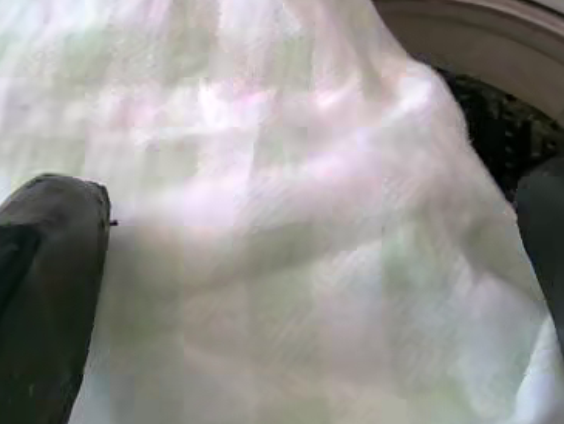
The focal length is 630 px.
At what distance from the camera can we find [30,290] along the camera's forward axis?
7.0 cm

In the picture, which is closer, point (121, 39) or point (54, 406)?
point (54, 406)

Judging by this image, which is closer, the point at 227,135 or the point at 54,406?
the point at 54,406

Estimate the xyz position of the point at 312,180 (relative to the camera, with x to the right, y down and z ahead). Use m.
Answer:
(0.005, -0.006, 0.109)

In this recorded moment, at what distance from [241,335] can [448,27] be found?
421mm

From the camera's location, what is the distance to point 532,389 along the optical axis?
0.310ft

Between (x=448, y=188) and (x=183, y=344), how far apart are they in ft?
0.162

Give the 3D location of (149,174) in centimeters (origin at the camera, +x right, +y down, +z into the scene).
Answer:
(-2.3, -0.7, 10.8)

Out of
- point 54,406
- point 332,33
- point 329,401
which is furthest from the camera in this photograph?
point 332,33

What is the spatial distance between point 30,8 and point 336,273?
8.1cm

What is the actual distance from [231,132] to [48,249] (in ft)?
0.150

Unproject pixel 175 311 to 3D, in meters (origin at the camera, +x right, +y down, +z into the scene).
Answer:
(-0.016, 0.015, 0.098)

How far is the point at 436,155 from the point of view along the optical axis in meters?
0.107

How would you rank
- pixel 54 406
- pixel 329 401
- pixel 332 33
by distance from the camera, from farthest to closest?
1. pixel 332 33
2. pixel 329 401
3. pixel 54 406

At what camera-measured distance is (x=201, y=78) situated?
11.8cm

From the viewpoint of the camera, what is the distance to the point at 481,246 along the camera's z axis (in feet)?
0.340

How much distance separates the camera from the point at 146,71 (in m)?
0.118

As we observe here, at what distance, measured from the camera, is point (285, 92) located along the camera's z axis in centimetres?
11.9

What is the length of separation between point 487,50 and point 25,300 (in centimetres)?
46.9

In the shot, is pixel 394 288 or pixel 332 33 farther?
pixel 332 33

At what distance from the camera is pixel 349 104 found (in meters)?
0.119

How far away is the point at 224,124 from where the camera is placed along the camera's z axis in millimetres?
112

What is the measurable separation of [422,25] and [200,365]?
0.423 metres
